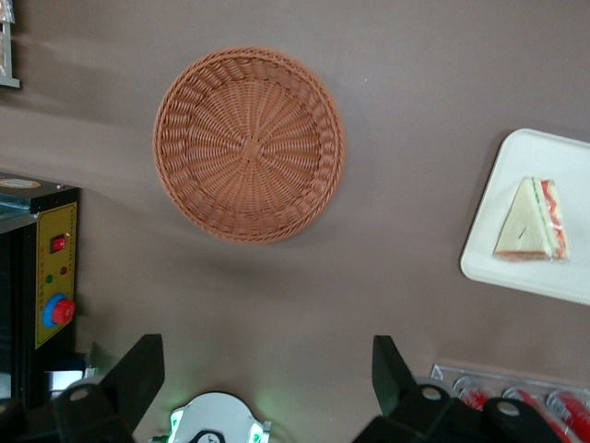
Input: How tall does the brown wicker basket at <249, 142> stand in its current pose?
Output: Approximately 5.3 cm.
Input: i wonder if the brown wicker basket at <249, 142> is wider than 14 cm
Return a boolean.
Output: True
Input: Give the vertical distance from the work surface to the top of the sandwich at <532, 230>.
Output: Approximately 10.4 cm.
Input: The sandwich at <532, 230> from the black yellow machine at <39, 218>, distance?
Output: Approximately 75.1 cm.
